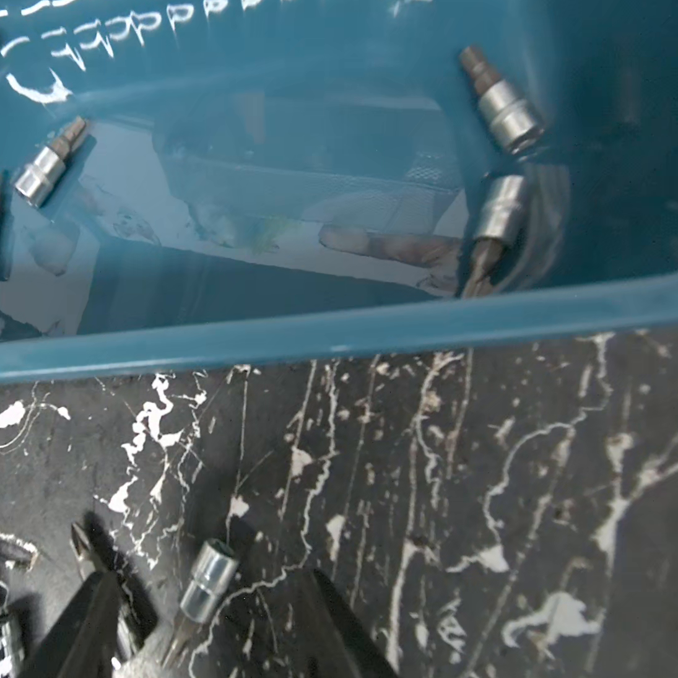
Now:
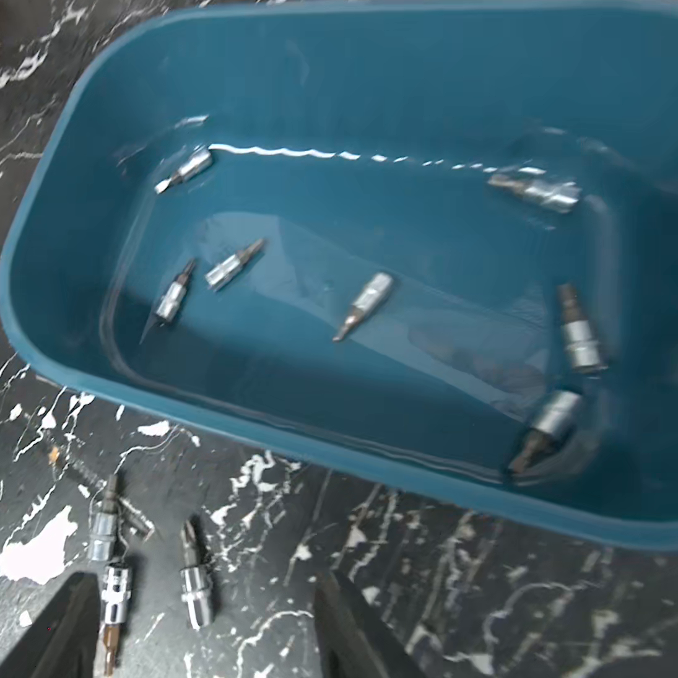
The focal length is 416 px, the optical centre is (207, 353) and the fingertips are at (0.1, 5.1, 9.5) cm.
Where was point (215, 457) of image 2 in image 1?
[95, 425]
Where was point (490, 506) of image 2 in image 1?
[464, 331]
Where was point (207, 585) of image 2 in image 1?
[124, 599]
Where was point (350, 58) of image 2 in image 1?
out of view
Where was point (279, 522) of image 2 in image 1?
[198, 479]
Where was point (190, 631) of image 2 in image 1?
[115, 670]
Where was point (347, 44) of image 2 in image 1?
out of view
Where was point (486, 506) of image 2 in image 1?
[458, 332]
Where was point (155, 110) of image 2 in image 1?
out of view
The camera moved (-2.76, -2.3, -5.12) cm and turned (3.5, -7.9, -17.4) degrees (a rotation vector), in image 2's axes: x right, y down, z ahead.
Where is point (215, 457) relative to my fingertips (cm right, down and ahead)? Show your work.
Match in image 1: (95, 425)
Lens distortion: small
With the camera's turn undone = (95, 425) rotated by (-3.5, 7.9, 17.4) degrees = (133, 421)
Disparity in x = 133 - 215 = -82 px
Pixels from centre = 133 - 207 = -74 px
Depth = (focal length × move right - pixels from centre × move ahead) / disparity = (416 × (-2.76) - (-74) × (-5.12)) / (-82) = (-1148.16 - 378.88) / (-82) = -1527.04 / (-82) = 18.6 cm
Right of the camera ≈ 0.3 cm
Down from the camera ≈ 4.3 cm
From the fingertips = (right, down, depth) - fingertips = (0.3, 4.3, 18.6) - (0.1, 5.1, 9.5) = (0.2, -0.8, 9.1) cm
Would closing now pinch that exact spot? no
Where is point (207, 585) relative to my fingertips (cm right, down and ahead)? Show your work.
Match in image 1: (124, 599)
Lens distortion: small
With the camera's turn undone = (124, 599) rotated by (-3.5, 7.9, 17.4) degrees = (106, 598)
Disparity in x = 106 - 207 = -101 px
Pixels from centre = 106 - 207 = -101 px
Depth = (focal length × move right - pixels from centre × move ahead) / disparity = (416 × (-2.76) - (-101) × (-5.12)) / (-101) = (-1148.16 - 517.12) / (-101) = -1665.28 / (-101) = 16.5 cm
Right of the camera ≈ 0.0 cm
Down from the camera ≈ 8.6 cm
From the fingertips = (right, down, depth) - fingertips = (0.0, 8.6, 16.5) - (0.1, 5.1, 9.5) = (-0.1, 3.5, 7.0) cm
Would closing now pinch that exact spot? no
